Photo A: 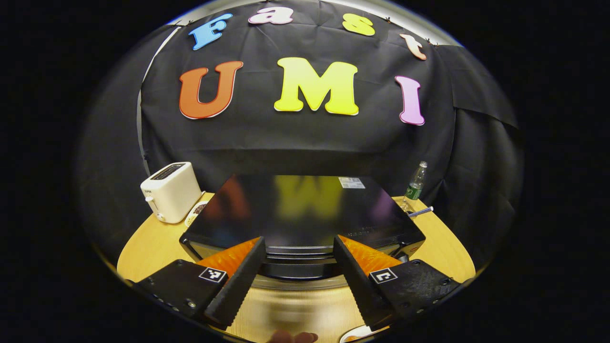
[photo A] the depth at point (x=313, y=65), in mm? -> about 418 mm
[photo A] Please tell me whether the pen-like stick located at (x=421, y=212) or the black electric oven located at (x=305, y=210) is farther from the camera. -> the pen-like stick
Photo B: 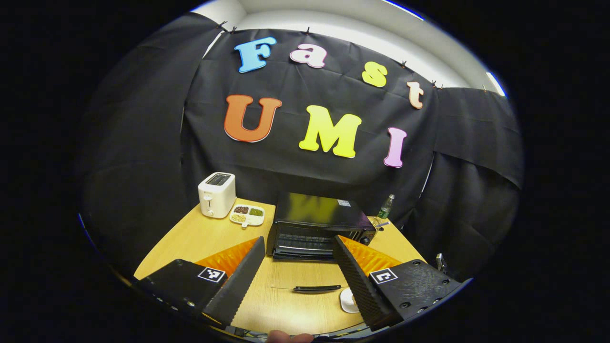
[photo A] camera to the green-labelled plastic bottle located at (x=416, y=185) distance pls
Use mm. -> about 394 mm
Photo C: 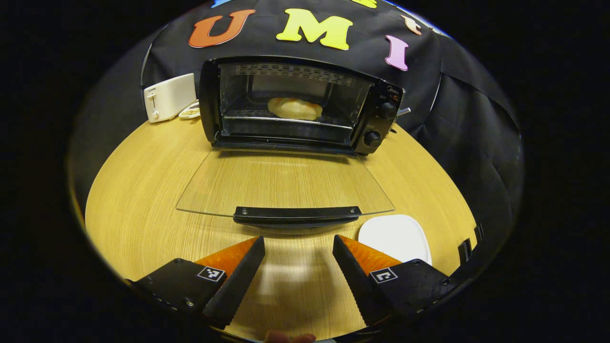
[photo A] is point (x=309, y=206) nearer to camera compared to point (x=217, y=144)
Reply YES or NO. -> YES
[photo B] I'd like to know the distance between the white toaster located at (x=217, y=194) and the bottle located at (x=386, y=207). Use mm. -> about 755 mm
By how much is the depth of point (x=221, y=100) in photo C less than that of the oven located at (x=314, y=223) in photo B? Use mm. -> 189 mm
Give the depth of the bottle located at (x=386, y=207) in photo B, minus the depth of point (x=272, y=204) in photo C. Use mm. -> 491 mm
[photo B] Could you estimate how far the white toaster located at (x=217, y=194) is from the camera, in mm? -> about 482 mm
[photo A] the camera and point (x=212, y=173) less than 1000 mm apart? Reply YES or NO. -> YES
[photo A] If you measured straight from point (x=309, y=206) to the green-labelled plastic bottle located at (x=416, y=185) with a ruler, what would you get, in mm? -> about 406 mm
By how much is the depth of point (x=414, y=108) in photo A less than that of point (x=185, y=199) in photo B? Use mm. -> 201 mm
